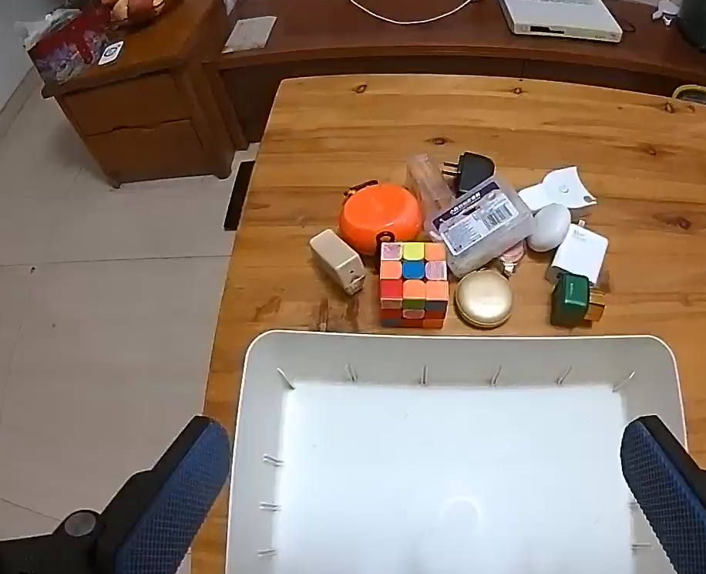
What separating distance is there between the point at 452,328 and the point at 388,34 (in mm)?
990

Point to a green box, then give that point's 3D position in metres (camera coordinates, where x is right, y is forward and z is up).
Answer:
[573, 299], at (0.185, 0.369, -0.011)

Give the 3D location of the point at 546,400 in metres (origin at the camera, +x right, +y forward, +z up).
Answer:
(0.159, 0.365, -0.096)

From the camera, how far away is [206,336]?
3.834 ft

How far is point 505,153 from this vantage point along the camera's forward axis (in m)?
0.500

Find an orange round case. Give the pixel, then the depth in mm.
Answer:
(381, 216), 419 mm

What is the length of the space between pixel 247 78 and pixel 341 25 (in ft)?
0.975

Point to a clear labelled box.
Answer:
[481,224]

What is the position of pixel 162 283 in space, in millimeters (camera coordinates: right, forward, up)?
(-541, 1262, 9)

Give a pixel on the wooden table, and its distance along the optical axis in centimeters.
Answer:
(650, 172), 47.0 centimeters

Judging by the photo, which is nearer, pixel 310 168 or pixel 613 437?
pixel 613 437

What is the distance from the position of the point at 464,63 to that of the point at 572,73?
0.302 meters

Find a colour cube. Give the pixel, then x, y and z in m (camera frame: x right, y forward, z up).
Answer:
(413,285), at (0.048, 0.373, 0.001)

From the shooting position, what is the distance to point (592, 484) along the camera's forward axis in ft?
1.071

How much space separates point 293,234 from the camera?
1.558 feet

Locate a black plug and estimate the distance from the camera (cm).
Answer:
(472, 172), 46.0 cm

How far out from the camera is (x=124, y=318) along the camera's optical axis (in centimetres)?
122.5

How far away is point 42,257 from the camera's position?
1377 mm

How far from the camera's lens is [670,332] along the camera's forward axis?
0.378m

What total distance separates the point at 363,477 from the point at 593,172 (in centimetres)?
40.5

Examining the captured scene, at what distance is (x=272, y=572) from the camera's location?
0.321 metres

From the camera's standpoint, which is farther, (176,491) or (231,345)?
(231,345)

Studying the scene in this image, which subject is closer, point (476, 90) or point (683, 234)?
point (683, 234)
